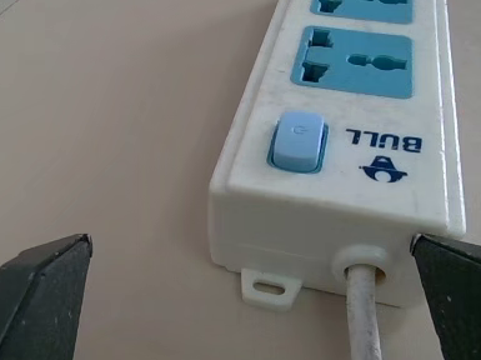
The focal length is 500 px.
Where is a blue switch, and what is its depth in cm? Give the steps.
Location: (300, 136)
Edges: (273, 137), (324, 146)
Size in the image = √((324 − 273)² + (146 − 137)²) = 52 px
Real size ≈ 1.2 cm
Depth = focal length × real size / size in the image = 500 × 1.2 / 52 = 11.5 cm
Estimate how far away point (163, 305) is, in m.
0.137
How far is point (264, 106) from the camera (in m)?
0.132
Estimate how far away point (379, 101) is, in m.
0.132
